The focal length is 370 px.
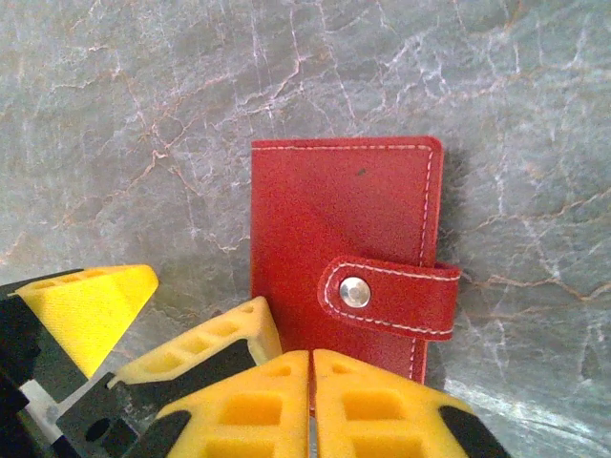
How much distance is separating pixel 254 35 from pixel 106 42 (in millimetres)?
130

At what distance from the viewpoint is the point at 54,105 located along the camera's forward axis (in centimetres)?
28.2

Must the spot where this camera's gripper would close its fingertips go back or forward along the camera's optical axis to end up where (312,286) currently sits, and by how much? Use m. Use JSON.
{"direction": "forward", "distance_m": 0.040}

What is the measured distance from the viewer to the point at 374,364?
4.84 inches

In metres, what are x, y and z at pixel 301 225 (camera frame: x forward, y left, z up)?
(0.133, 0.003, 0.000)

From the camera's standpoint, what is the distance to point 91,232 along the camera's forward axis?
0.26 meters

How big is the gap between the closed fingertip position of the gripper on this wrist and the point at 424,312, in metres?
0.04

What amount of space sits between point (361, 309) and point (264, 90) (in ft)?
0.34

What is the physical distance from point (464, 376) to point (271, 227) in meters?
0.08

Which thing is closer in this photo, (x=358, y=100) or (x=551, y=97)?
(x=551, y=97)

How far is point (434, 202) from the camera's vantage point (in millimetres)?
109

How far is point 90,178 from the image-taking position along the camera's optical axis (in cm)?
25.7

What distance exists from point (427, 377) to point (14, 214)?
38.6cm

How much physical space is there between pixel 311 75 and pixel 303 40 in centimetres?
1.5

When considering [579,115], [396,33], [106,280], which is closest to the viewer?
[579,115]

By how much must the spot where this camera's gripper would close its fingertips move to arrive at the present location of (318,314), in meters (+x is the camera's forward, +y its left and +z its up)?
(0.039, -0.003, 0.004)

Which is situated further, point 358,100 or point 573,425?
point 358,100

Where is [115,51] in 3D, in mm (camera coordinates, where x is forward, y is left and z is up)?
(230, 120, 109)

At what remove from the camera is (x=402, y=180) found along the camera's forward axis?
113 mm

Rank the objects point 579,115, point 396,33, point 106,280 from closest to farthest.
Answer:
point 579,115 → point 396,33 → point 106,280

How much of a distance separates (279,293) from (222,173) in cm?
7.1

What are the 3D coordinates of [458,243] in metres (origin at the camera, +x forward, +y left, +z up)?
(0.120, -0.048, -0.006)

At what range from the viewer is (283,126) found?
0.16 metres

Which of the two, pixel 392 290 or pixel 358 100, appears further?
pixel 358 100

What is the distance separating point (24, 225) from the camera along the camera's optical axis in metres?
0.33

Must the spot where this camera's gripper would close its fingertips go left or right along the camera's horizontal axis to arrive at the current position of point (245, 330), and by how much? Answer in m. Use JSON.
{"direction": "left", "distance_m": 0.021}

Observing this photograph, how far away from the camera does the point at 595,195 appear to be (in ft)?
0.33
